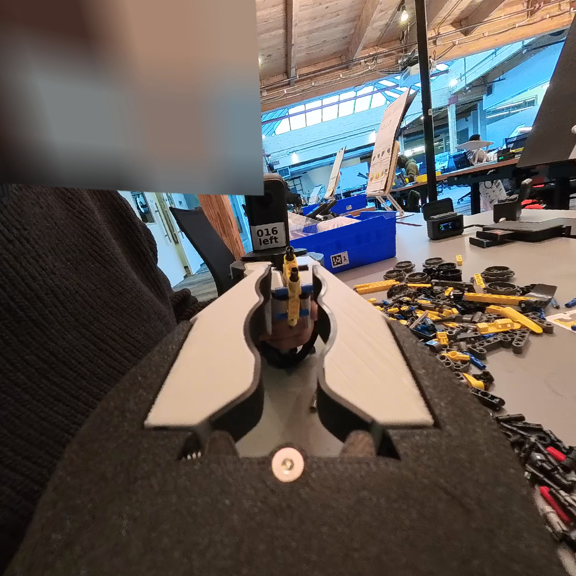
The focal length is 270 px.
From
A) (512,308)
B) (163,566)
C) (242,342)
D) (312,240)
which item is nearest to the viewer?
(163,566)

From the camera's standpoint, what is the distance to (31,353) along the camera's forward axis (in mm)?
172

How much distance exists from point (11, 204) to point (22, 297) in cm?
6.1

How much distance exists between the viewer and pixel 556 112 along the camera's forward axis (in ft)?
1.216

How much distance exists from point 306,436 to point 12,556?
17.5 centimetres

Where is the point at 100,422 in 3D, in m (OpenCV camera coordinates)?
(-0.044, 0.032, 0.064)

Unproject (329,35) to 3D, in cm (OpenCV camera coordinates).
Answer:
(73.6, -439.8, 481.6)

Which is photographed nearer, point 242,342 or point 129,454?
point 129,454

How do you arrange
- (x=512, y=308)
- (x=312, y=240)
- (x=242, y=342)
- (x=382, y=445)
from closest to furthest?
(x=382, y=445), (x=242, y=342), (x=512, y=308), (x=312, y=240)

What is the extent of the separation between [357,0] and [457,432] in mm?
5995

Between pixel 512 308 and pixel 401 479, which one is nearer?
pixel 401 479

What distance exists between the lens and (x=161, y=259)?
186.05 inches

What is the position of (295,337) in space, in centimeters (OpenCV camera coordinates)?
(0.8, 5.3, 28.3)

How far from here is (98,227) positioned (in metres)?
0.238

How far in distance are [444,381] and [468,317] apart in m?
0.280

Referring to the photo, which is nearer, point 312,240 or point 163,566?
point 163,566

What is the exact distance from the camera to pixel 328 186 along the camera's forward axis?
2571 millimetres

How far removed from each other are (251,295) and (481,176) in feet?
10.279

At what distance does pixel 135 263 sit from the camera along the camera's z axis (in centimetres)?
29.0

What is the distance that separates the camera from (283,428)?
229 mm

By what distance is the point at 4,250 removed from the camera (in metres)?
0.174

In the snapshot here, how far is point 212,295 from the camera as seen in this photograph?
3402 mm

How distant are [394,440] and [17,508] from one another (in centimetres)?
19.5
